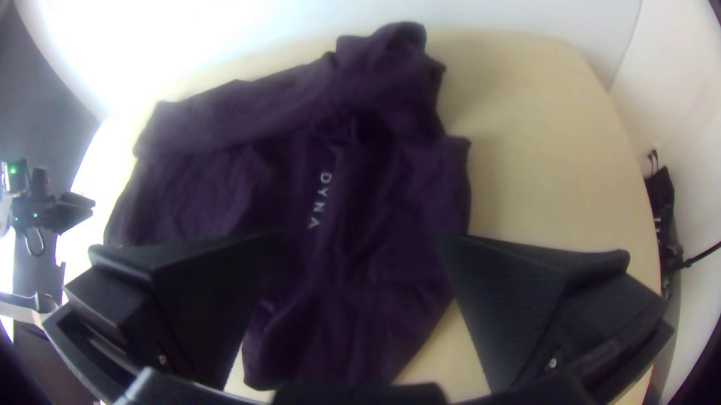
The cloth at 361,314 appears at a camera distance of 18.8 centimetres.
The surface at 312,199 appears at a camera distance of 25.3 centimetres.
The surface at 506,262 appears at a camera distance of 6.1 centimetres.
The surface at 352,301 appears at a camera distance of 19.5 centimetres.
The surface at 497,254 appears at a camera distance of 6.5 centimetres.
